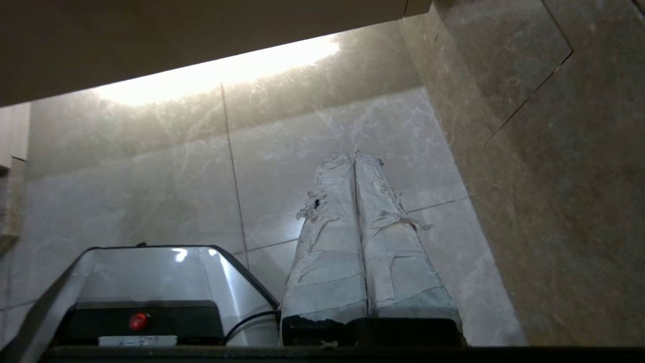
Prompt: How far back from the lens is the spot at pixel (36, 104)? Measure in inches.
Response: 36.1

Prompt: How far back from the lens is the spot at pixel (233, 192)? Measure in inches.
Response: 31.9

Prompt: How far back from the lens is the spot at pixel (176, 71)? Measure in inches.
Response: 36.8

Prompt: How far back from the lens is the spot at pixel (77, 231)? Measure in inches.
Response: 31.2

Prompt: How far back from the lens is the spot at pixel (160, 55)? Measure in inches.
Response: 25.8

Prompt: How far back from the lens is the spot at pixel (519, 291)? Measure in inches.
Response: 26.0

